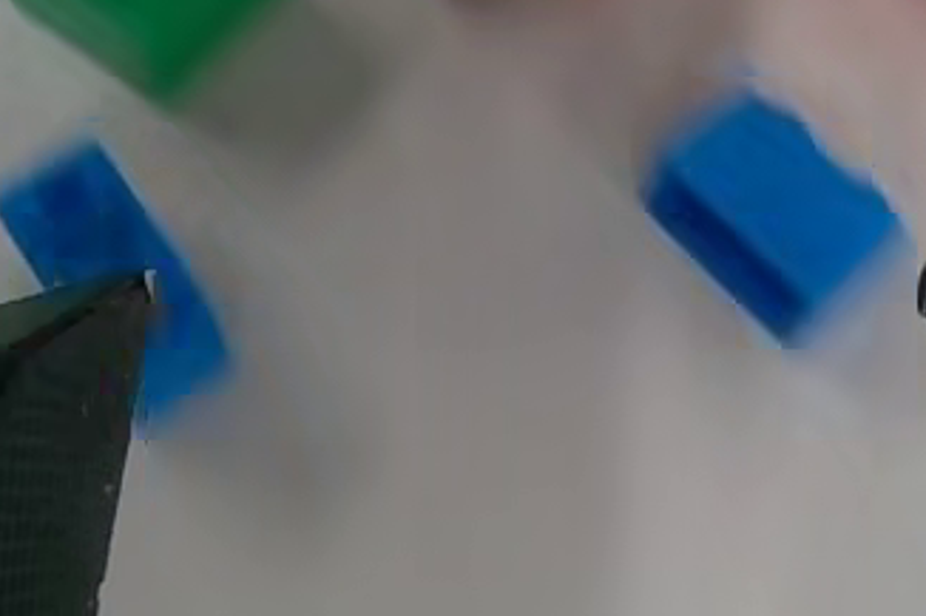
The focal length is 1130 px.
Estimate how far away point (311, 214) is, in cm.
17.8
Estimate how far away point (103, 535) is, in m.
0.089
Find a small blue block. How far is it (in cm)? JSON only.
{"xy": [745, 185], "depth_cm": 16.5}
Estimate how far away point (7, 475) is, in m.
0.072
